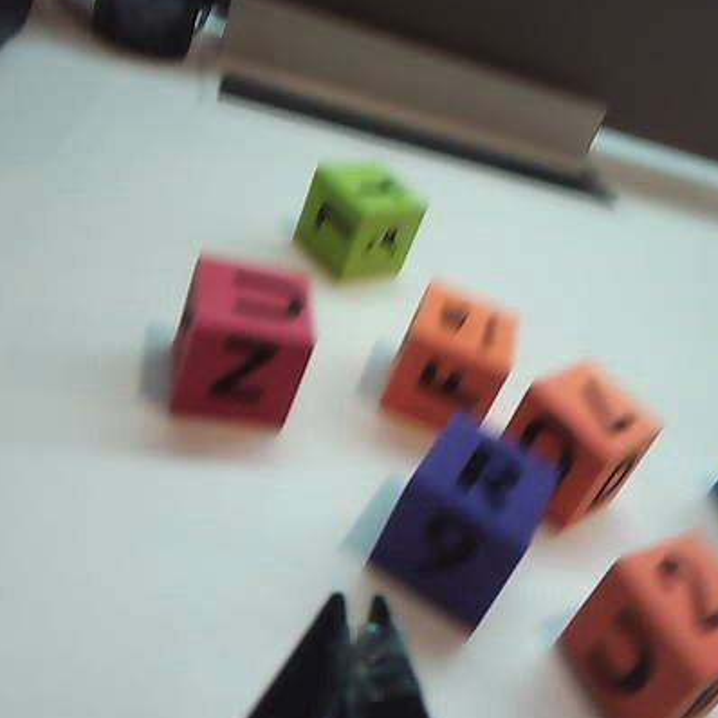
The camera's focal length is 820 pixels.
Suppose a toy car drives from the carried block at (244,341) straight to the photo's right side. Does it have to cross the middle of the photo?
yes
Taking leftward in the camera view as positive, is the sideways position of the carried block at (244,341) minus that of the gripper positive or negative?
positive
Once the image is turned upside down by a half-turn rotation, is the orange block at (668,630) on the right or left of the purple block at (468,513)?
left
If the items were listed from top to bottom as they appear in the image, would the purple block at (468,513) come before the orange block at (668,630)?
yes
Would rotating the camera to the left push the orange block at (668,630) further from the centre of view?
yes
